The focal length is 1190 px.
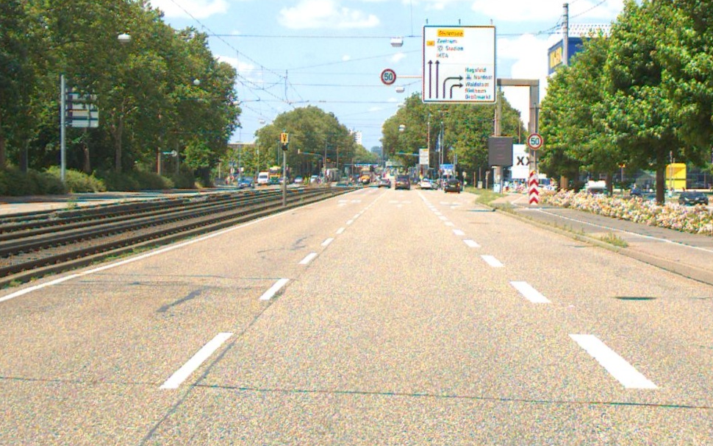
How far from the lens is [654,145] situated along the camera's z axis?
43206mm

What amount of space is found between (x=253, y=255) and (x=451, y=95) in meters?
36.0

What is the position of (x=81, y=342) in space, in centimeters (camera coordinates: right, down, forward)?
(-228, 95, 1007)

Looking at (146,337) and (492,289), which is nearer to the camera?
(146,337)

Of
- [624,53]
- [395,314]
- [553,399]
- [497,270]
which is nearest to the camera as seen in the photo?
[553,399]

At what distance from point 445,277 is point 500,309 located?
405 centimetres

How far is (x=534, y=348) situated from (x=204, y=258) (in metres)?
10.4

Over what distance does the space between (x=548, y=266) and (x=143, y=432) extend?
13.1 meters

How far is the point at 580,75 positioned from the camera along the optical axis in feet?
175

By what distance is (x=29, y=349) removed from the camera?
969 cm

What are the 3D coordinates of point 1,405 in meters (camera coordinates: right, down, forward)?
(-2.16, 1.05, 7.40)

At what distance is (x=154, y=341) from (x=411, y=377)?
2784mm

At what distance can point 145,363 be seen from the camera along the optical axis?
29.4 ft

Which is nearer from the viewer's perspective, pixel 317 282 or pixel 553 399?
pixel 553 399

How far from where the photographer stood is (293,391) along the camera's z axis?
8003 mm

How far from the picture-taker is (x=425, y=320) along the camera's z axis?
38.8ft

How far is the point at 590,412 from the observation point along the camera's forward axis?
24.0 feet

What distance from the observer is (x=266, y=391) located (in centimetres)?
800

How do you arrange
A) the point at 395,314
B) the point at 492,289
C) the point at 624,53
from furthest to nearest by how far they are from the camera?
the point at 624,53 → the point at 492,289 → the point at 395,314

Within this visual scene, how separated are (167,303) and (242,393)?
5735 mm

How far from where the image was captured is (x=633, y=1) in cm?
4275

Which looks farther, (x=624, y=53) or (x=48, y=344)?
(x=624, y=53)

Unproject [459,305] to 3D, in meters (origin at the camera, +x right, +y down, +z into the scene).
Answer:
(1.15, 0.87, 13.29)
